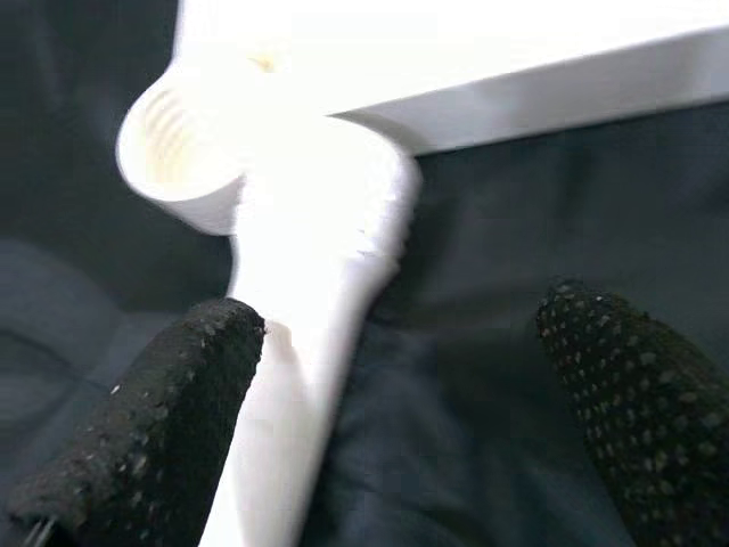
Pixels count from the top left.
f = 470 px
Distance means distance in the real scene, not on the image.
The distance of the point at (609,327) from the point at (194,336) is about 7 centimeters.
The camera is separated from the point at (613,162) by 13 centimeters.
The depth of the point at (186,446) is 6 centimeters.
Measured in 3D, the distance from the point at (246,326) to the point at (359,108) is 8 centimeters.
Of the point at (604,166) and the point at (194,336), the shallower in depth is the point at (194,336).
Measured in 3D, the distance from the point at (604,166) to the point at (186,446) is 13 centimeters.
